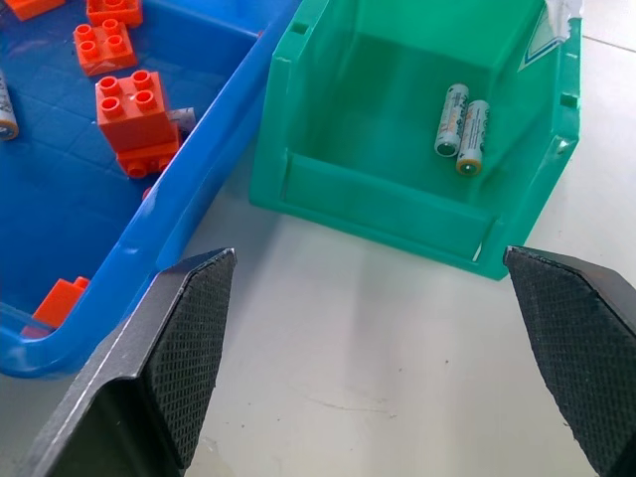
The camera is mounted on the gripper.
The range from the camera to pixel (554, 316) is 8 centimetres.
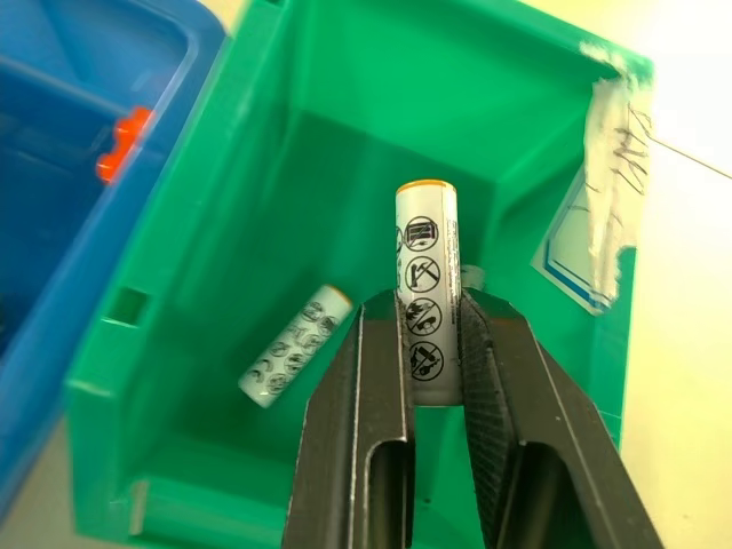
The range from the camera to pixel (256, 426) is 16 centimetres.
